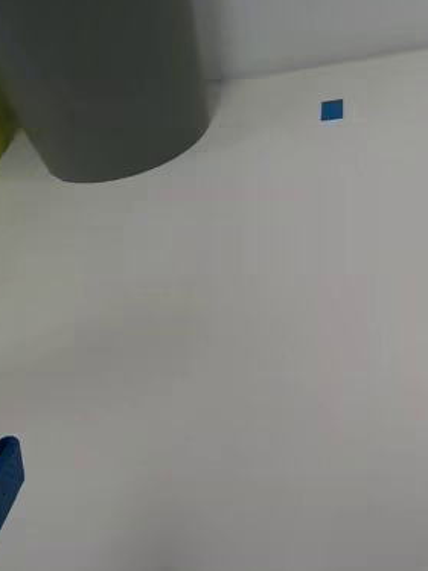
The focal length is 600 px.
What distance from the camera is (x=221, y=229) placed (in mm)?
410

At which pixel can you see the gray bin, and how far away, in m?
(78, 0), 0.402 m

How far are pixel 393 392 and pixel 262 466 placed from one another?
7.0 centimetres

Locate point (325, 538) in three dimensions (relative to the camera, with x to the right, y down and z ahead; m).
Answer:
(0.043, 0.098, 0.230)

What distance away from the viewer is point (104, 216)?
1.505 feet

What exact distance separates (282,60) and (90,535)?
49.0 cm

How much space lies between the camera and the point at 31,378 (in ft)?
1.110

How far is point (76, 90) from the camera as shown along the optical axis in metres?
0.446

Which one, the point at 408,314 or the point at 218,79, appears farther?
the point at 218,79

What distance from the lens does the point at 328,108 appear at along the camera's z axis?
516 mm

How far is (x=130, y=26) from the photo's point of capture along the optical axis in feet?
1.399

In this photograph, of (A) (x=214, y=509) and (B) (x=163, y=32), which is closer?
(A) (x=214, y=509)

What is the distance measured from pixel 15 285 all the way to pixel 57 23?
0.596 feet

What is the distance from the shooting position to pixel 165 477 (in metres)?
0.269

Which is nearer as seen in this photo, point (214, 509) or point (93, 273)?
point (214, 509)

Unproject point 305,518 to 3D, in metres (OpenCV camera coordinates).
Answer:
(0.036, 0.093, 0.238)

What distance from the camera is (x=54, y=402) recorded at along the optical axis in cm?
32.1

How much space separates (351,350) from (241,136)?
0.884 ft
